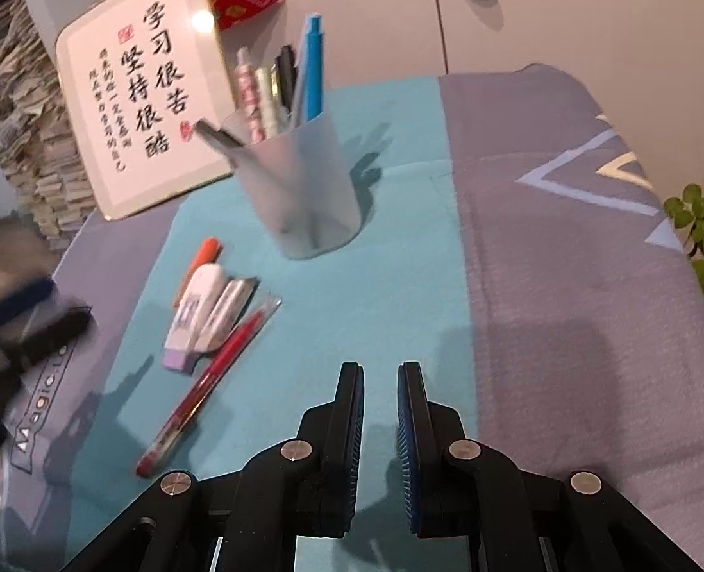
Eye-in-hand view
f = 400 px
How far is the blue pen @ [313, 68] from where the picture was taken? approximately 20.9 centimetres
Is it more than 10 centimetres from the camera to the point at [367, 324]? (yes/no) yes
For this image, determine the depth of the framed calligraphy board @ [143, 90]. approximately 32.1 centimetres
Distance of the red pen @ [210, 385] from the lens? approximately 22.1 centimetres
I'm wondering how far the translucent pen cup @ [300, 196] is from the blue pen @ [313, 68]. approximately 7.9 centimetres
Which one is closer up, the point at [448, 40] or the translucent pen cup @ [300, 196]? the translucent pen cup @ [300, 196]
